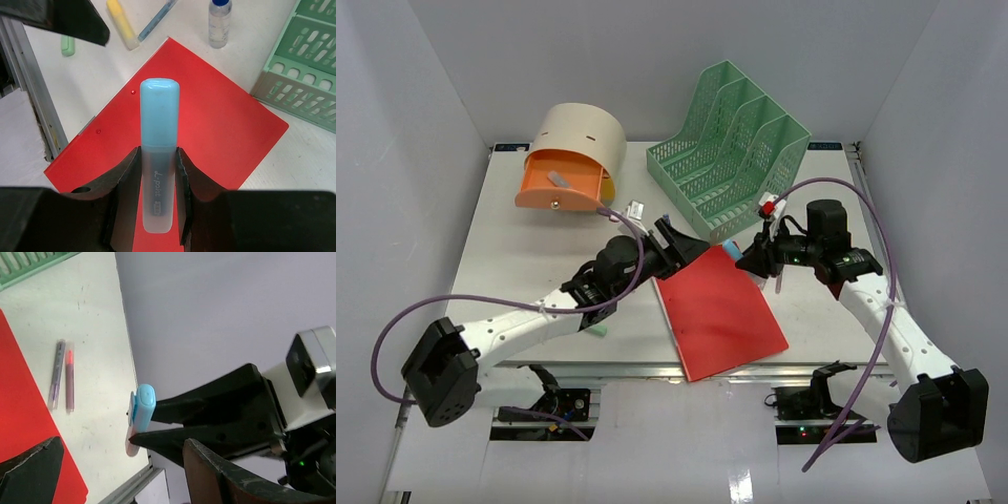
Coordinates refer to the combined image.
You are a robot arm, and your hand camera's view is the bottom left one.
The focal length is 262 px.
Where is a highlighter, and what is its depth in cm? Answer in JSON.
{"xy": [141, 408], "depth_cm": 20.3}
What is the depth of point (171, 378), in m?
0.701
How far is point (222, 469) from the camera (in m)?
0.096
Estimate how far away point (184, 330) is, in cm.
66.5
